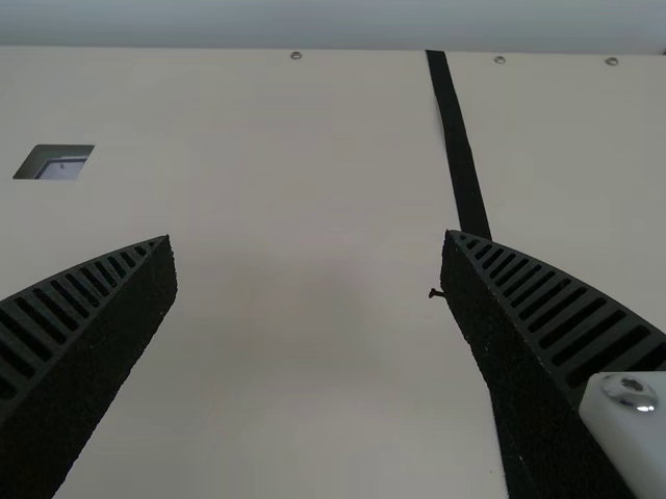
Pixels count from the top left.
Prompt: I need to know which of pixel [300, 218] and pixel [597, 119] is farther from the camera.
Response: Pixel [597, 119].

Prompt: Depth of pixel [391, 343] from the viewer in cm?
Response: ~28.5 centimeters.

Prompt: I'm trying to figure out if pixel [455, 64] or pixel [73, 255] is closer to the camera. Which?
Response: Pixel [73, 255].

Prompt: What is the true 3D distance from pixel [391, 343] to pixel [644, 293] in cm?
Response: ~20.2 centimeters.

Prompt: In this picture, how far from the camera is pixel [337, 350] in cm?
Response: ~28.2 centimeters.

Prompt: Quick check: how far is pixel [73, 255] from pixel [455, 64] in cm?
Response: ~46.5 centimeters.

Prompt: i need the depth for pixel [644, 293]
In cm, please.
Response: ~30.9 centimeters.

Prompt: I need the actual distance from pixel [337, 350] to pixel [597, 119], not the on-screen one. In cm, please.
Response: ~38.8 centimeters.

